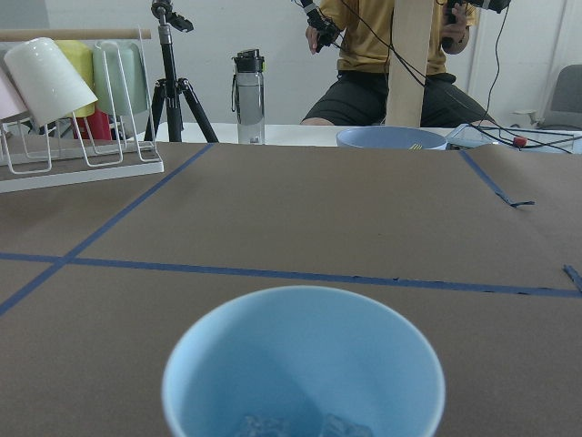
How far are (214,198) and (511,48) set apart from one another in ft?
7.809

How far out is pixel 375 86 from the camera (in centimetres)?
156.1

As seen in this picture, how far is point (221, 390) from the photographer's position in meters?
0.145

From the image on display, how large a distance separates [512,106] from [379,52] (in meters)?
1.238

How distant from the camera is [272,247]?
36.8 cm

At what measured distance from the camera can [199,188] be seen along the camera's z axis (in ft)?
1.673

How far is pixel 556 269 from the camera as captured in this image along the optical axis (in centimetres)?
33.1

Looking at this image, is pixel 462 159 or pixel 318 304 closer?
pixel 318 304

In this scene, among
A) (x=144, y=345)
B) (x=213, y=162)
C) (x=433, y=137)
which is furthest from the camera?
(x=433, y=137)

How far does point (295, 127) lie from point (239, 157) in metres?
0.723

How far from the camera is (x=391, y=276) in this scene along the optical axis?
0.323 m

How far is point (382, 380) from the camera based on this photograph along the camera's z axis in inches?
5.66

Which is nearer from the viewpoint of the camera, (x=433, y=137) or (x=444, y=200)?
(x=444, y=200)

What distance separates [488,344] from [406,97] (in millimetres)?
1047

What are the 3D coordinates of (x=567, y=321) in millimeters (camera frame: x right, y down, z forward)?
(178, 65, 271)

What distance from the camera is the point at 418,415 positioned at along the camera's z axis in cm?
12.4

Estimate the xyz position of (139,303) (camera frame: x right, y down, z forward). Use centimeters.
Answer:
(-10.5, 5.7, 29.3)

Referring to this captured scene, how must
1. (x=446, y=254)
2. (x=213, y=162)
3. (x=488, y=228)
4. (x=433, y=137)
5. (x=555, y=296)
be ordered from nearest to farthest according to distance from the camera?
1. (x=555, y=296)
2. (x=446, y=254)
3. (x=488, y=228)
4. (x=213, y=162)
5. (x=433, y=137)

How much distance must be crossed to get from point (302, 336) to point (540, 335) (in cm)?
18.5

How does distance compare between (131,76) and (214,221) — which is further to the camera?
(131,76)

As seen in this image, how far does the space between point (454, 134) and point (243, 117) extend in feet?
1.757

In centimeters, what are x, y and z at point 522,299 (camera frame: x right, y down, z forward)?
(16.1, 5.5, 29.5)

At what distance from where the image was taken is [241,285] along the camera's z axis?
31.4cm
